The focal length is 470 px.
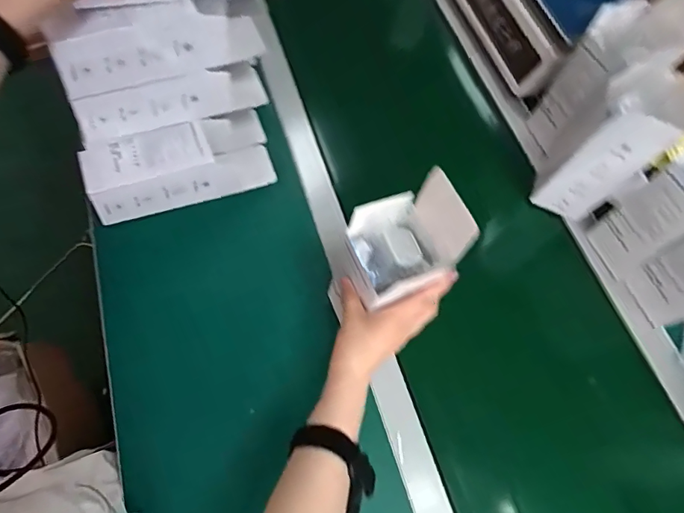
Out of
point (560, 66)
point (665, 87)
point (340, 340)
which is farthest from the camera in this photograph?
point (560, 66)

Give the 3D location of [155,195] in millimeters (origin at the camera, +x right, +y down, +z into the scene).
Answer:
(-246, -80, 588)

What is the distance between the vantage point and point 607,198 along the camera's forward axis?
0.655m

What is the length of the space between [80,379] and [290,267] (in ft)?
2.114

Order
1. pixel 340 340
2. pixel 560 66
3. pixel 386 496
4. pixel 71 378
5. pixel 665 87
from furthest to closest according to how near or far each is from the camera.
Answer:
pixel 71 378 → pixel 560 66 → pixel 386 496 → pixel 665 87 → pixel 340 340

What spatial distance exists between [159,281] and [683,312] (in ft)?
2.333

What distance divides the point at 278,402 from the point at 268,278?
214 mm

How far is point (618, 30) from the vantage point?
0.628 m

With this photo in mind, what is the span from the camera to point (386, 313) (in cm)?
47.0

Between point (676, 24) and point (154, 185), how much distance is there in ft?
2.126

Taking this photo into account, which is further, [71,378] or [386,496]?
[71,378]

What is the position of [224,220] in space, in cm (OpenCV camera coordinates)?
(-17.7, -5.3, 67.9)

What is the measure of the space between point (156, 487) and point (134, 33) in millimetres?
661

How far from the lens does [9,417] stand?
2.558 feet

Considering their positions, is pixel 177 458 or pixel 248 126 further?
pixel 177 458

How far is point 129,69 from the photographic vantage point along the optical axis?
0.509 meters

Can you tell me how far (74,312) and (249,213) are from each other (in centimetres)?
58.2

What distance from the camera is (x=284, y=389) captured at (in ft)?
2.587

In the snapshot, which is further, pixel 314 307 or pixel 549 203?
pixel 314 307

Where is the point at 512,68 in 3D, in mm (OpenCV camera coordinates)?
(262, -295, 781)

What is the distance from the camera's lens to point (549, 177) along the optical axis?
68.5 centimetres

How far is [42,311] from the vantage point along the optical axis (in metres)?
0.956

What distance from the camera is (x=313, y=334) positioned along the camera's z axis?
0.800m
